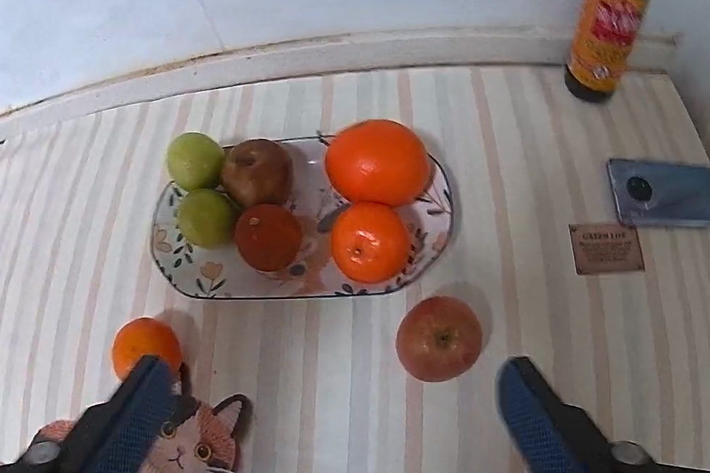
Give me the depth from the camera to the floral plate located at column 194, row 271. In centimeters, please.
38.8
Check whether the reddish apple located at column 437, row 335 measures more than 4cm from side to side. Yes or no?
Yes
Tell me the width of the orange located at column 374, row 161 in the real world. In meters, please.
0.083
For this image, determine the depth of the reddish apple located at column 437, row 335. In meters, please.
0.285
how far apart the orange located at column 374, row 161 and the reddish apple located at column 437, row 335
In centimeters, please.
13.7
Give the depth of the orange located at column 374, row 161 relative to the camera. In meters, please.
0.332
